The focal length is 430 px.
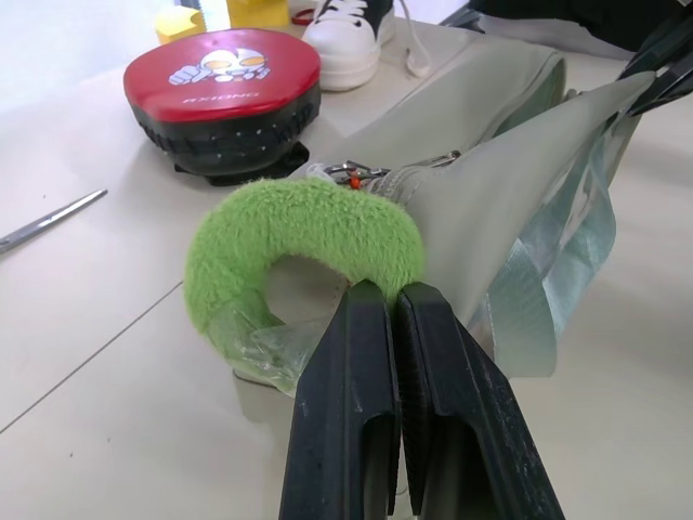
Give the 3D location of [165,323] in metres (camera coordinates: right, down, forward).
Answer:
(-0.122, 0.040, 0.285)

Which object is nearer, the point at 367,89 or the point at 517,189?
the point at 517,189

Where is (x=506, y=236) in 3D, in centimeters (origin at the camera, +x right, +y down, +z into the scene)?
(4.5, -0.7, 11.8)

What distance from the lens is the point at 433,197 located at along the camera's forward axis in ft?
0.38

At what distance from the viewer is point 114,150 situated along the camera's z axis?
43.3 centimetres

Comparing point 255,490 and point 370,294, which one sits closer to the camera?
point 370,294

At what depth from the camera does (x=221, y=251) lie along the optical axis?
0.10m

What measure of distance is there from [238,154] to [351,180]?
25.3 cm

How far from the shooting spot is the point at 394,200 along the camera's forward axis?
11.2 centimetres

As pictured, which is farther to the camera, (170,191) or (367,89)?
(367,89)

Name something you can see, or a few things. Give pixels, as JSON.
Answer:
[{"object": "fuzzy lime ring", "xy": [302, 233]}]

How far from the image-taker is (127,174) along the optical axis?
40.4cm

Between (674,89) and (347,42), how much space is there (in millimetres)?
367

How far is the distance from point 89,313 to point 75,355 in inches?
1.33

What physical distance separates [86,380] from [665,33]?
371 millimetres

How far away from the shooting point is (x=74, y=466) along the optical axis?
22.0 centimetres

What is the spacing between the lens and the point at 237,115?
336 mm

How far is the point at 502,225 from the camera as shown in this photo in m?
0.12
